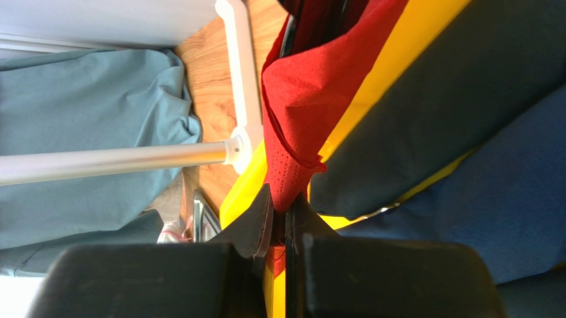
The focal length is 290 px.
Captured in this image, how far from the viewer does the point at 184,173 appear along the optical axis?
27.87 inches

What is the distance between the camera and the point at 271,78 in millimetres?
84

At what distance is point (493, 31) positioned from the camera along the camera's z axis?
0.11 meters

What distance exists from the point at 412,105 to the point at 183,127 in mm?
498

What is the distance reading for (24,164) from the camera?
22.2 centimetres

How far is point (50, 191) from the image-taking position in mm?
535

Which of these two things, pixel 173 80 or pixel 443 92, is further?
pixel 173 80

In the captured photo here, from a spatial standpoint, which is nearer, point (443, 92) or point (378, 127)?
point (443, 92)

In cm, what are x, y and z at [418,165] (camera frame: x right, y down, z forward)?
(7.2, 0.4, 14.7)

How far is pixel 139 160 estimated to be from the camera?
0.26 m

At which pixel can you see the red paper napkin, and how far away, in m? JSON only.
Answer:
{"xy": [302, 113], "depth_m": 0.086}

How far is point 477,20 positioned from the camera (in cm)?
11.7

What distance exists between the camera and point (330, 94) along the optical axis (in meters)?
0.08

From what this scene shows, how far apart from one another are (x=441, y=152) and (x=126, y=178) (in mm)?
580

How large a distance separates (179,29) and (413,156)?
0.52 meters

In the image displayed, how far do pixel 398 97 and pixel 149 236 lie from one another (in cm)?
59.4

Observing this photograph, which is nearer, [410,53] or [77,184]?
[410,53]

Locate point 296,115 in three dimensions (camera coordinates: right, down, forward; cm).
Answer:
(0.5, -1.3, 8.5)
